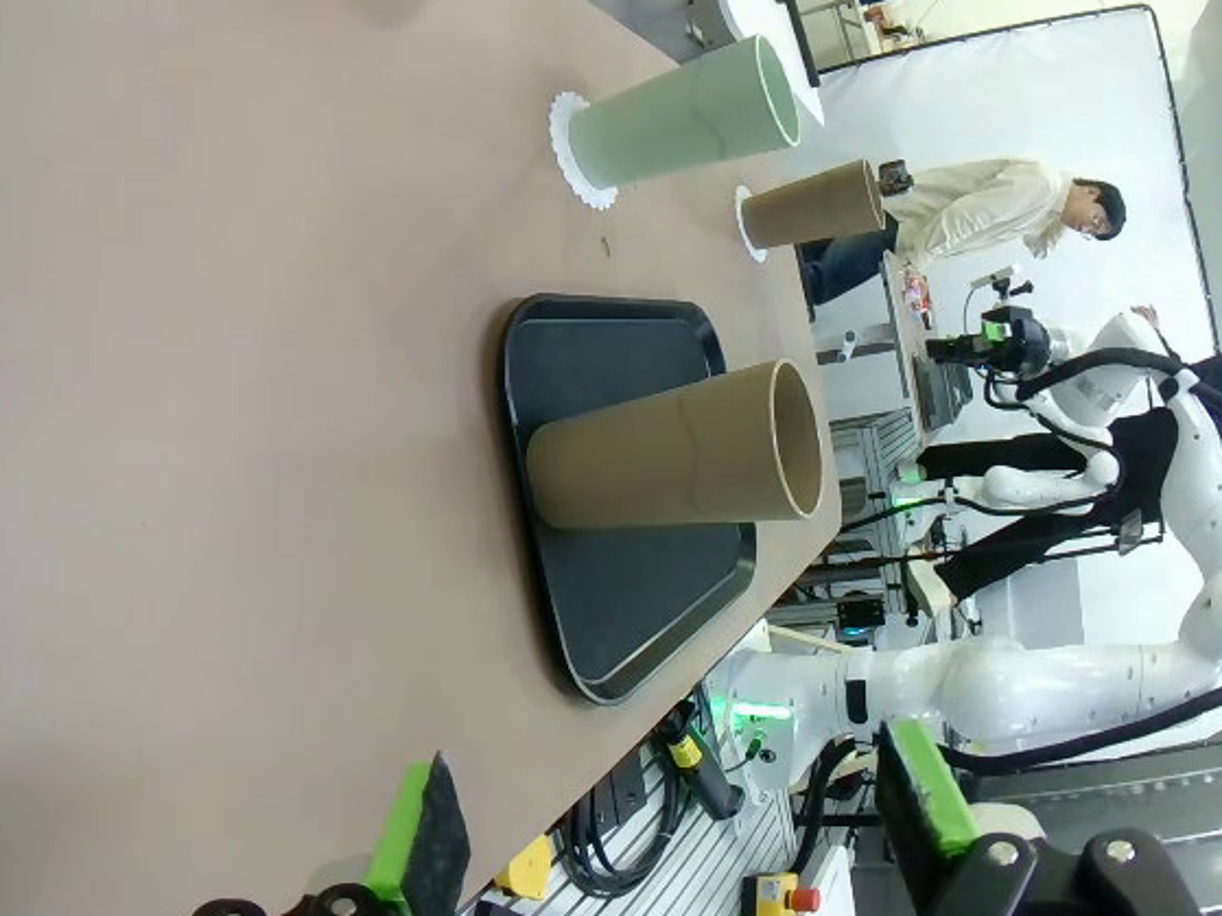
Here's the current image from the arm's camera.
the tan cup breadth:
7.5 centimetres
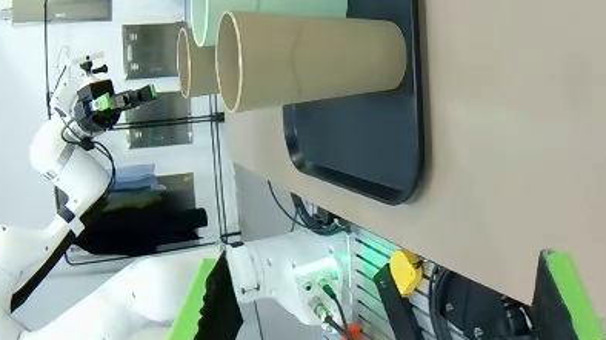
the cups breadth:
7.0 centimetres
